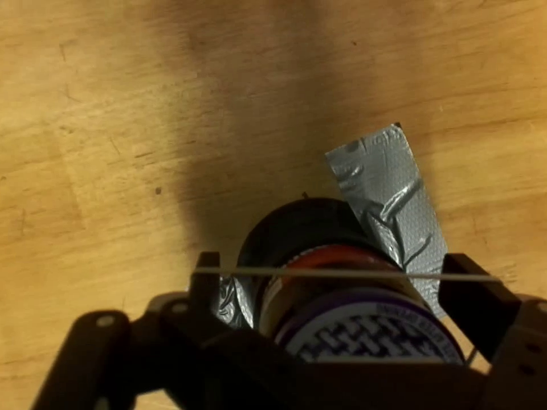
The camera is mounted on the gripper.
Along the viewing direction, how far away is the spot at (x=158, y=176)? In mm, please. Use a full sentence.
Relative to the camera, the spot at (x=158, y=176) sits at a depth of 254mm.
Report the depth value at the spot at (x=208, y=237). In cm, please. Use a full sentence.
In camera coordinates, the spot at (x=208, y=237) has a depth of 26.1cm.
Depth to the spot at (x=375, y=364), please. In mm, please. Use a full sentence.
The depth of the spot at (x=375, y=364) is 91mm.
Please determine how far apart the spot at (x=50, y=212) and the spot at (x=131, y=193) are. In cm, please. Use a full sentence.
The actual distance between the spot at (x=50, y=212) and the spot at (x=131, y=193) is close to 5.3cm.
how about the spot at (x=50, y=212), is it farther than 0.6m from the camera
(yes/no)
no
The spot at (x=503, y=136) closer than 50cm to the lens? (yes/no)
yes
